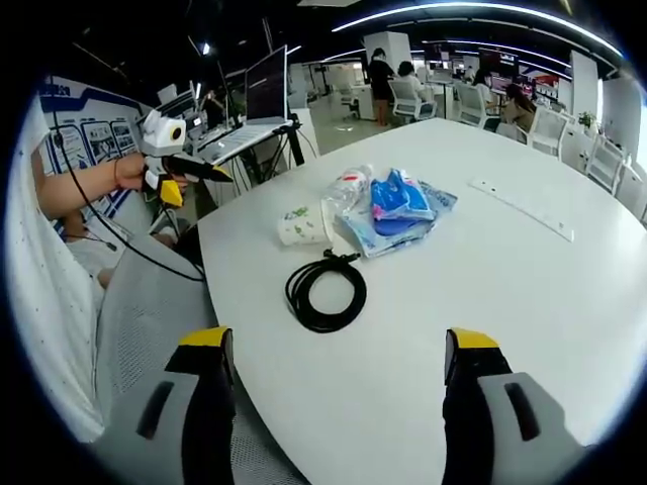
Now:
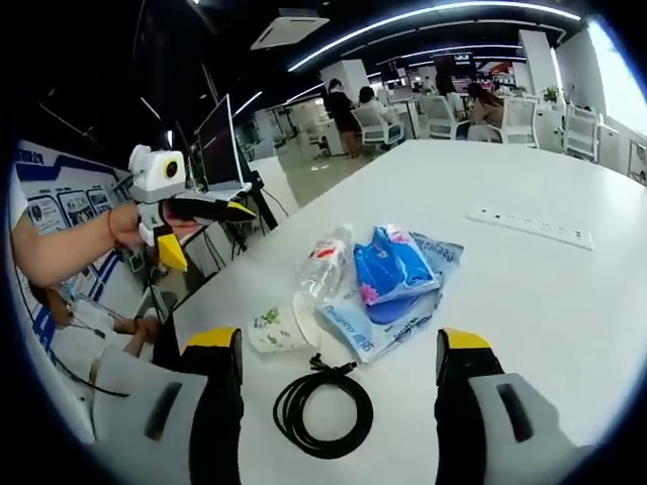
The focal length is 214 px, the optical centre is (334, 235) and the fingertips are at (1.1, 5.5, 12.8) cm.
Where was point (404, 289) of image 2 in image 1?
[406, 211]
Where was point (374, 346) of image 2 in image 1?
[375, 246]
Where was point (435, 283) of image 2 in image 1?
[429, 214]
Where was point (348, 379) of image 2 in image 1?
[350, 267]
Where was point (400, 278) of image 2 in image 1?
[404, 202]
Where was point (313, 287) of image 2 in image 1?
[336, 201]
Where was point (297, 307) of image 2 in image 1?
[323, 209]
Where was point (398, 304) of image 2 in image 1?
[399, 224]
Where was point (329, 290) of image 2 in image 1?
[347, 206]
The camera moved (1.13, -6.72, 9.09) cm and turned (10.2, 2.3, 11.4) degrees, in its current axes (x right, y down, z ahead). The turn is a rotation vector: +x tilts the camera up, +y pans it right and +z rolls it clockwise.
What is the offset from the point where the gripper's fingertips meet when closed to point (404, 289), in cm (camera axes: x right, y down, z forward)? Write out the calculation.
Same point in image 1: (406, 211)
Lens distortion: too large to triangulate
Estimated depth ≈ 24.9 cm
Right of the camera ≈ 8.7 cm
Down from the camera ≈ 6.7 cm
From the fingertips = (right, down, depth) - fingertips = (8.7, 6.7, 24.9) - (1.1, 5.5, 12.8) = (7.6, 1.2, 12.1) cm
Would the fingertips close on that exact spot? no
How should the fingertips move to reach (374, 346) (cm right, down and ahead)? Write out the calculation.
Same point in image 1: (375, 246)
Lens distortion: too large to triangulate
Estimated depth ≈ 22.2 cm
Right of the camera ≈ 4.7 cm
Down from the camera ≈ 12.8 cm
From the fingertips = (right, down, depth) - fingertips = (4.7, 12.8, 22.2) - (1.1, 5.5, 12.8) = (3.6, 7.3, 9.4) cm
Would the fingertips close on that exact spot? no
